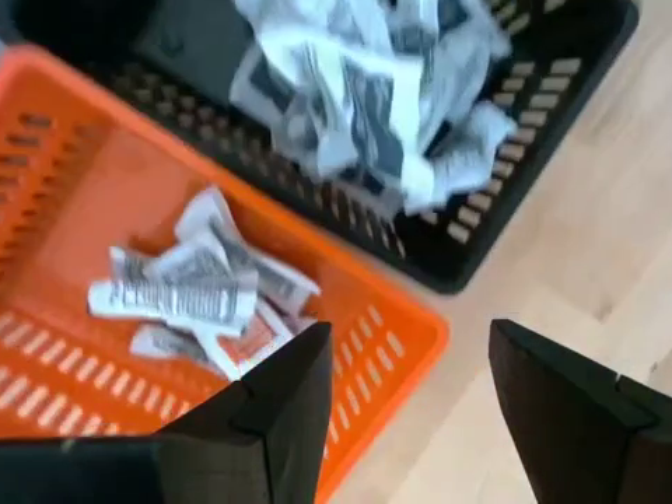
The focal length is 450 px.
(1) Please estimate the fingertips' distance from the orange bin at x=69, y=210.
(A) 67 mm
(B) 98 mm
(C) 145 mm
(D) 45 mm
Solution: C
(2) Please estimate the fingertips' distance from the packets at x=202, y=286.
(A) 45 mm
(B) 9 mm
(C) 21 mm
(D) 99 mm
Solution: D
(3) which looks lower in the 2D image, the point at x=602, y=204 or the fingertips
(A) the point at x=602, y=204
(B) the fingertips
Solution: B
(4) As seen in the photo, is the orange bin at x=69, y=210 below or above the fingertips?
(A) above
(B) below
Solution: A
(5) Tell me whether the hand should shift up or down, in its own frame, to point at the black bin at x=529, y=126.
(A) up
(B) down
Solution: A
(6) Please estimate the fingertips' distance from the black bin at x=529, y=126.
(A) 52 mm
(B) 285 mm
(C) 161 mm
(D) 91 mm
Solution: D
